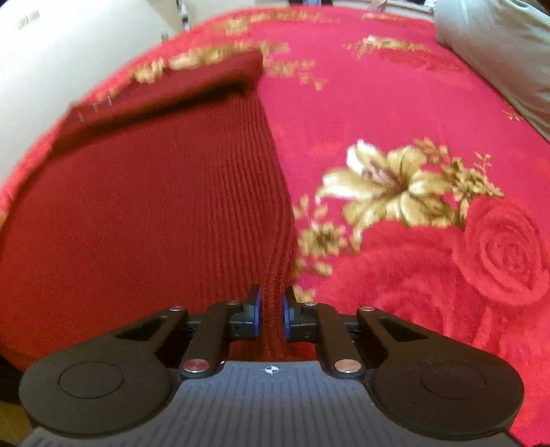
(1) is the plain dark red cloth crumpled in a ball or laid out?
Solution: It's laid out mostly smooth, not balled up.
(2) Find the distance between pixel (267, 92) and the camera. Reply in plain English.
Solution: 35.3 centimeters or so.
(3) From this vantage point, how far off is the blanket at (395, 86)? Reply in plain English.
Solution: Roughly 35.1 centimeters.
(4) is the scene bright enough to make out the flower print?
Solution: Yes, it's lit well enough that the gold and red flowers show clearly.
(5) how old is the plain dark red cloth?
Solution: Can't tell its age from a photo.
